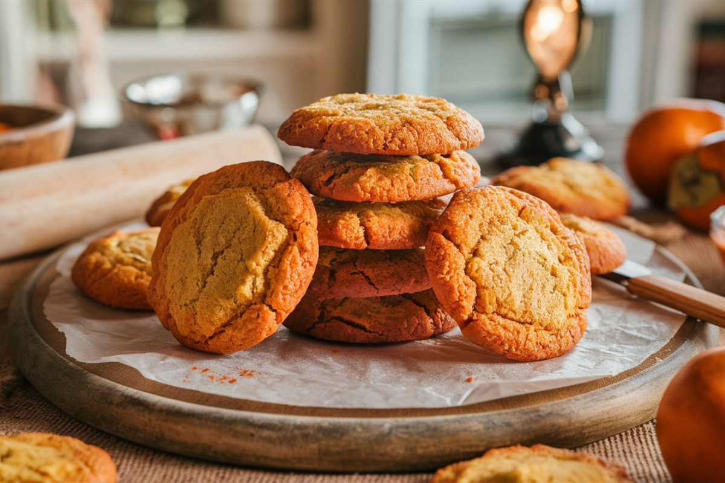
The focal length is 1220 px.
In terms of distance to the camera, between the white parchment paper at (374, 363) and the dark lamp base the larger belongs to the dark lamp base.
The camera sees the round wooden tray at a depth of 0.475 metres.
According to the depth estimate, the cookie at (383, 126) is 0.520 metres from the camera.
